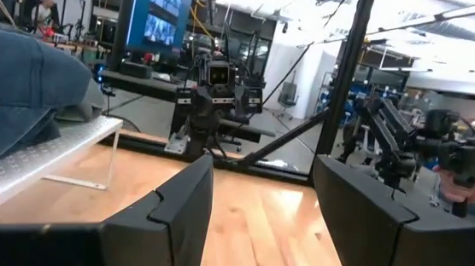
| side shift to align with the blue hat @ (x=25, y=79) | left 21.1 cm |
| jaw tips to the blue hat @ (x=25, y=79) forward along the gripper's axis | 15.8 cm |
